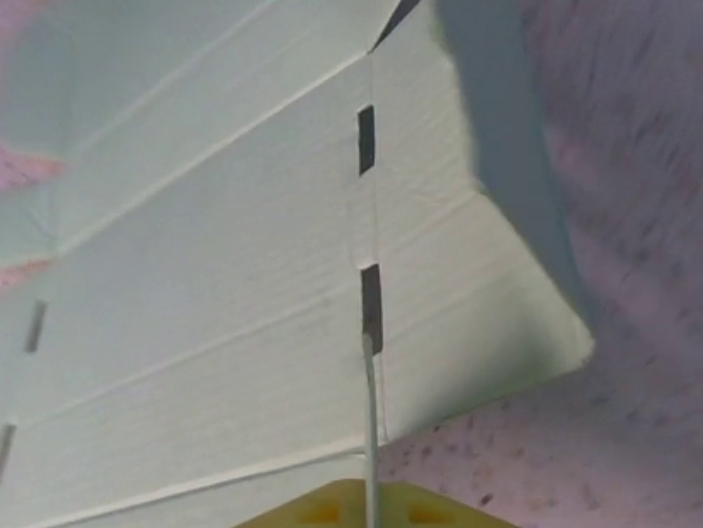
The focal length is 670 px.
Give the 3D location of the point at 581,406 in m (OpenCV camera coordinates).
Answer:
(0.060, 0.037, 0.172)

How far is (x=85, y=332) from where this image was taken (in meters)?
0.211

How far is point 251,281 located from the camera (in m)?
0.165

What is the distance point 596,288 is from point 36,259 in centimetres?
19.9

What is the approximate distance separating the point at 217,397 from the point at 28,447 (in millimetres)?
89

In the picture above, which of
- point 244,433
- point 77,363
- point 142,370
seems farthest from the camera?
point 77,363

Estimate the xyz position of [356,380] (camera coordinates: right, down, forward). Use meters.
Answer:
(0.001, 0.023, 0.129)

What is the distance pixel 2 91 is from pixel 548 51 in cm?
23.8

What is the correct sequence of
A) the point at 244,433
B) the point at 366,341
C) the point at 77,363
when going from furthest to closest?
the point at 77,363 > the point at 244,433 > the point at 366,341

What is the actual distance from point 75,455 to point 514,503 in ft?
0.403

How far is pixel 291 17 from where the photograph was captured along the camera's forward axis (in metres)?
0.198

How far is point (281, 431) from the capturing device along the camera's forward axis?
0.458ft

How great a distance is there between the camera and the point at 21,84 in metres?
0.295

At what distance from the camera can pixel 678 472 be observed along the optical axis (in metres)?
0.160

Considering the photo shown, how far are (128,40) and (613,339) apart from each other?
0.209 metres

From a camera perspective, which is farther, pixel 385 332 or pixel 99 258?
pixel 99 258

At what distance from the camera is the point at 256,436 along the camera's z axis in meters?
0.145

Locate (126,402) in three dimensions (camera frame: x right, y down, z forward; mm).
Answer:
(-61, 38, 183)

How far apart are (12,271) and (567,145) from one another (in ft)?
0.688

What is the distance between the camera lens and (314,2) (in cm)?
19.2

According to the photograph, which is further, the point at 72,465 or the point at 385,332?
the point at 72,465

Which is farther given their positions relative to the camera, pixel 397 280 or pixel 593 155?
pixel 593 155

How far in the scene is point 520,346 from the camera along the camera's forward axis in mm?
102
